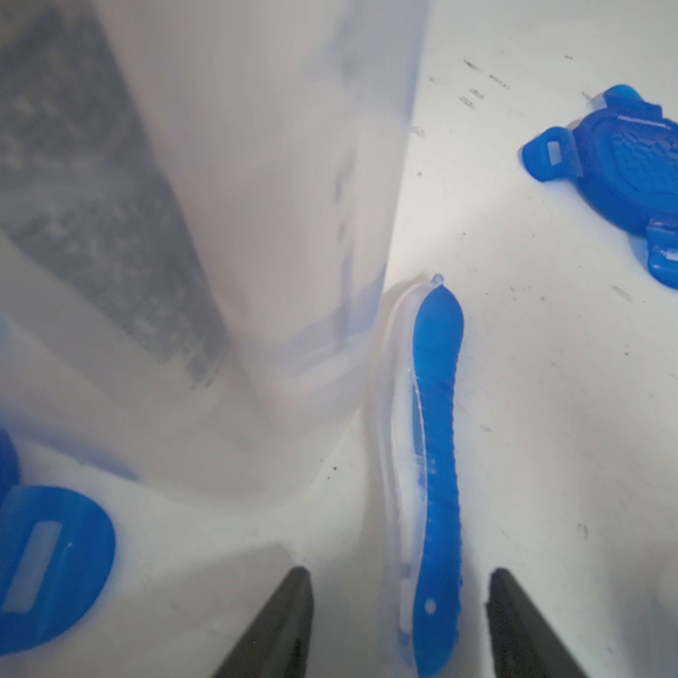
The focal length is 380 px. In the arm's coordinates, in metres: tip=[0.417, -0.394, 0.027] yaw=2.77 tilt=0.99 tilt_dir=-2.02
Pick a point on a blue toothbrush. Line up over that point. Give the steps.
Blue toothbrush: pixel (438, 439)
Spot straight below the gripper: (380, 579)
Gap right in the picture: about 0.016 m
Gap up in the picture: about 0.033 m
Picture right, in the arm's axes = (cos(yaw), sin(yaw)) = (cos(2.77), sin(2.77)) = (-0.932, 0.363)
Picture up, in the arm's axes = (-sin(yaw), cos(yaw)) = (-0.363, -0.932)
Move = gap right * picture right + gap up * picture up = 0.016 * (-0.932, 0.363) + 0.033 * (-0.363, -0.932) = (-0.027, -0.025) m
Goal = tip + move = (0.417, -0.394) + (-0.027, -0.025) = (0.390, -0.419) m
Distance to move = sqrt((-0.027)^2 + (-0.025)^2) = 0.037 m
Lined up already (within 0.02 m)? 0.037 >= 0.02, so no
